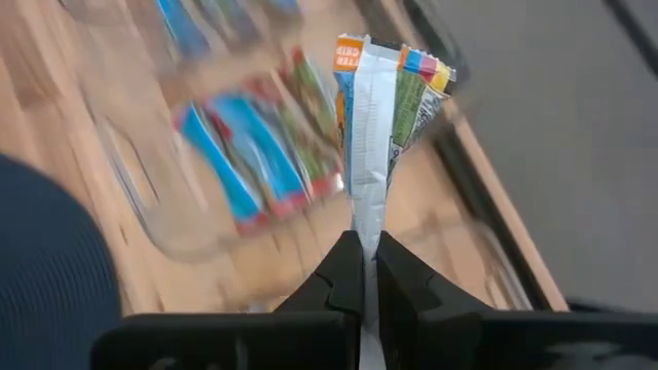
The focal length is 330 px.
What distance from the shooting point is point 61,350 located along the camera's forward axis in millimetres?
288

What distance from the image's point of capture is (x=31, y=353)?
0.940 feet

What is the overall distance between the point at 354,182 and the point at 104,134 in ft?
1.058

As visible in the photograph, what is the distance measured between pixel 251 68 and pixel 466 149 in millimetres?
236

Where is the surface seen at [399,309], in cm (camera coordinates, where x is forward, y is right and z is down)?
(6.8, 1.4, 2.5)

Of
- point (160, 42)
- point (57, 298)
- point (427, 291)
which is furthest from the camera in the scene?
point (160, 42)

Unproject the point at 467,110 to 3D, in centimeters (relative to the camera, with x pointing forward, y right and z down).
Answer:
(34.8, 14.5, -8.1)

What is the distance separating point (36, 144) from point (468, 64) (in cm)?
44.8

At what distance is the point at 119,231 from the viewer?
312 mm

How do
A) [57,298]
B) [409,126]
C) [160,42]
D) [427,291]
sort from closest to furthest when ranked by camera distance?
[427,291] → [409,126] → [57,298] → [160,42]

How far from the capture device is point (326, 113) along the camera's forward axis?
0.320 meters

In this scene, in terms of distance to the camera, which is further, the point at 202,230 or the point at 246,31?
the point at 246,31

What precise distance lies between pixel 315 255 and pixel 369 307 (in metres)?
0.230

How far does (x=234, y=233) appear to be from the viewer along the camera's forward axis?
0.318 metres

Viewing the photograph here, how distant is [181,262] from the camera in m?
0.310

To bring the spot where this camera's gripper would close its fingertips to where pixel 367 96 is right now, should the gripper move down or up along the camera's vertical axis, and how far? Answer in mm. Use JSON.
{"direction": "up", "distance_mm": 49}

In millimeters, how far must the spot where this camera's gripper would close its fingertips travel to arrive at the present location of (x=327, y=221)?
215

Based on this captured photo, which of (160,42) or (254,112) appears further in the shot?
(160,42)

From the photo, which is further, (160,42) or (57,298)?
(160,42)

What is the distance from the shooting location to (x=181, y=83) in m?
0.342

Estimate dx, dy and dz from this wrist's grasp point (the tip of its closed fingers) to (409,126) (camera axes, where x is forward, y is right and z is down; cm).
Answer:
(0.5, 1.7, -3.9)

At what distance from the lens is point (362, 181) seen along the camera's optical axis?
10.9 centimetres

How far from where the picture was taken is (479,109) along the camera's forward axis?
35.3 cm

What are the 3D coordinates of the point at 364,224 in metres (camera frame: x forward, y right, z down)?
(0.105, 0.011, 0.012)

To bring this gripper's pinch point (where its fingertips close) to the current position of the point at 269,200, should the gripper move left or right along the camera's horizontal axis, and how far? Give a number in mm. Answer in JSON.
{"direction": "left", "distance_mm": 63}

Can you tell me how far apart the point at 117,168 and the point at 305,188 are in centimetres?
18.7
